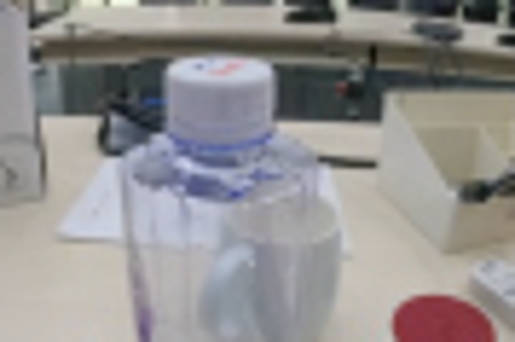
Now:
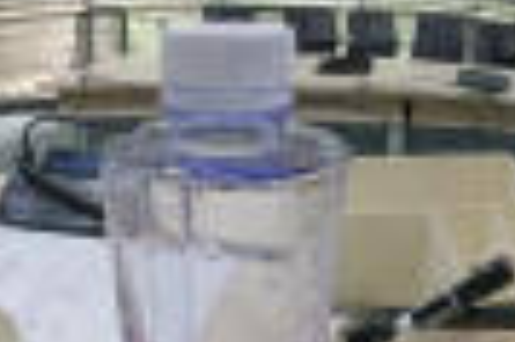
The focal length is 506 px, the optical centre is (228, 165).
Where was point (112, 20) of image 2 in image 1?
out of view
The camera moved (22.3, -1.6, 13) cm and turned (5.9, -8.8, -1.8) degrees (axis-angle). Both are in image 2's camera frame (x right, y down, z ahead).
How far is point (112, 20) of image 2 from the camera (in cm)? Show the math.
Match in image 1: out of view, so can't triangulate
Estimated depth ≈ 476.9 cm
